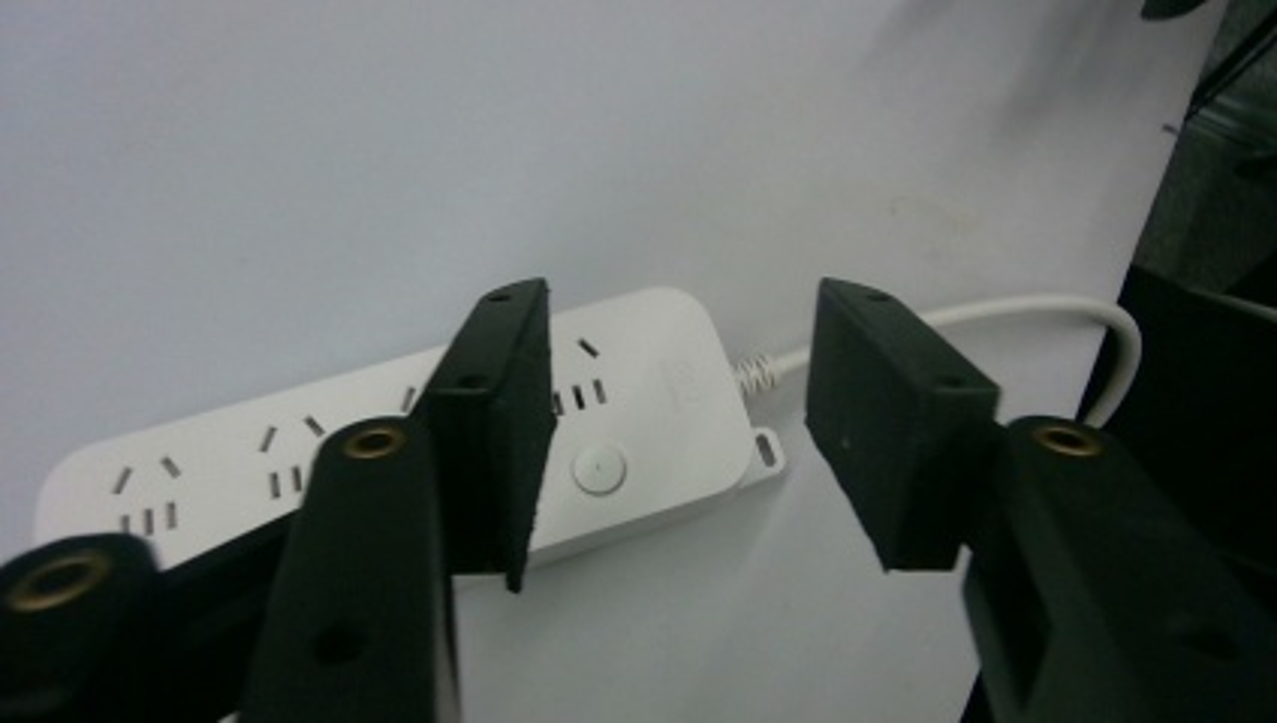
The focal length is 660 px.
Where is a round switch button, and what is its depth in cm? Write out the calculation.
Pixel: (600, 468)
Edge pixels: (573, 469), (624, 469)
Apparent size = 624 - 573 = 51 px
Physical size: about 1.5 cm
Distance from the camera = focal length * physical size / apparent size = 660 * 1.5 / 51 = 19.4 cm
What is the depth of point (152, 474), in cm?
18.8
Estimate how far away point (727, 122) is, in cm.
26.7
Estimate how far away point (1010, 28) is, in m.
0.28
